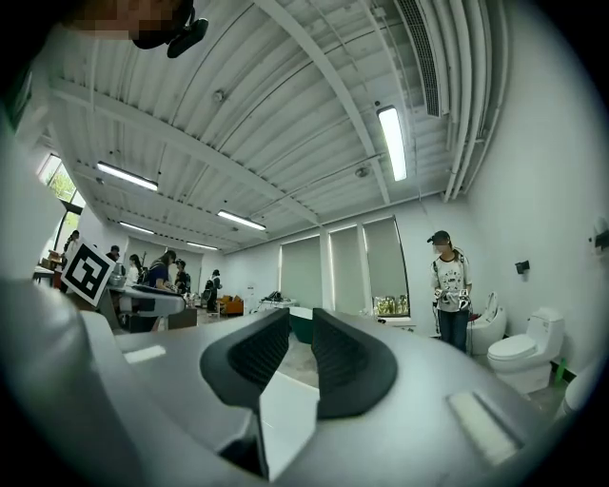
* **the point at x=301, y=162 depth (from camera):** 195.7 centimetres.
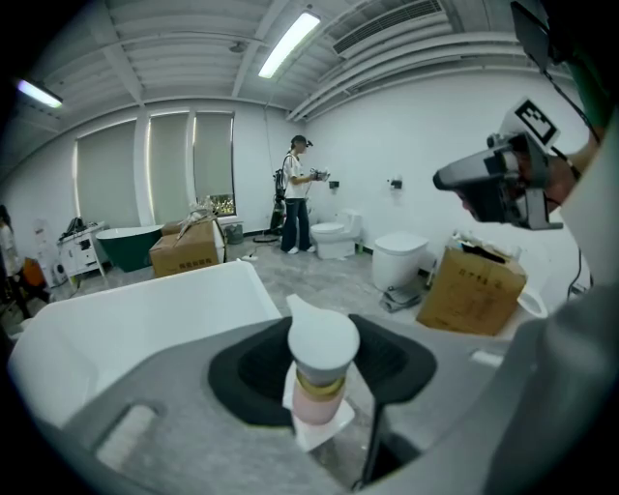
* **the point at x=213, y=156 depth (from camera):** 215.2 centimetres.
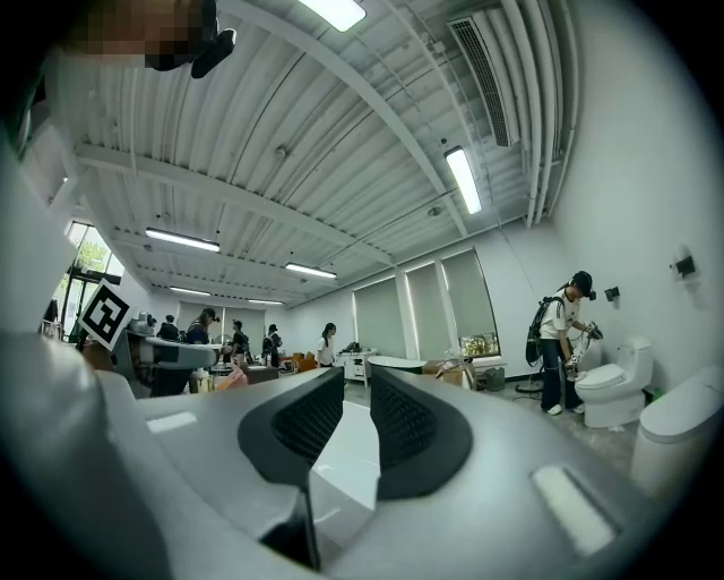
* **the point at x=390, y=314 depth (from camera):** 398.1 centimetres.
